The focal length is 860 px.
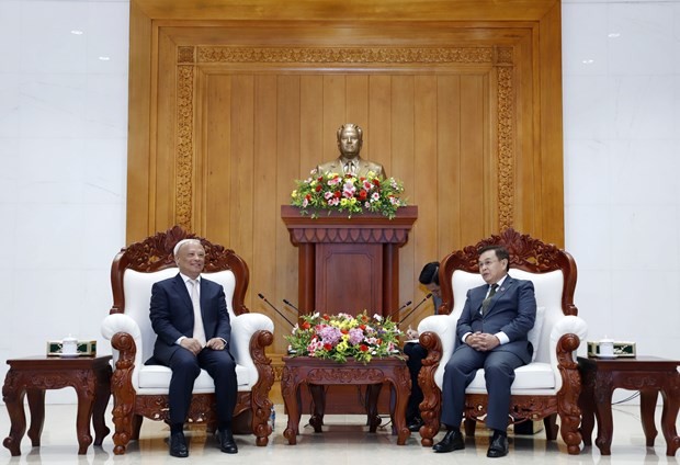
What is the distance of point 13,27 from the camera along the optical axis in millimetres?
7430

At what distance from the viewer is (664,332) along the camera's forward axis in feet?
24.1

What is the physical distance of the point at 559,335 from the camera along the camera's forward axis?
502 centimetres

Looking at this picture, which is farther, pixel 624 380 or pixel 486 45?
pixel 486 45

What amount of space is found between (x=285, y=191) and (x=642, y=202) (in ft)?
10.2

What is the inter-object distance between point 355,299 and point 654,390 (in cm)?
231

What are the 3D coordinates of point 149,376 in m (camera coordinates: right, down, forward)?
(-1.09, 0.83, 4.91)

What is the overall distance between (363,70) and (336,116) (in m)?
0.47

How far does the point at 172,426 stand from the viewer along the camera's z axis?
480 cm

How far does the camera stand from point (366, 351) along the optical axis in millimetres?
5051

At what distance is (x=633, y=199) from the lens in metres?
7.43

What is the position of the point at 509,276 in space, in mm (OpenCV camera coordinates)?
(1061, 278, 5371)

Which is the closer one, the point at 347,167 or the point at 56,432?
the point at 56,432

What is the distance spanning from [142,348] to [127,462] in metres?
0.76

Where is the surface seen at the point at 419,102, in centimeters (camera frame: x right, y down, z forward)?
(70, -115, 757)

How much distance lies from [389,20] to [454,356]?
11.6 feet

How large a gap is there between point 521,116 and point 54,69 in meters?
4.09

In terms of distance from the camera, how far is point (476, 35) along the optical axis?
7.57 metres

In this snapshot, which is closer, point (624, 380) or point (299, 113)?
point (624, 380)

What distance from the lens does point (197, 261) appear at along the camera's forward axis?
5.30m

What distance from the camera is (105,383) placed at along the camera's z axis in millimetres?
5180
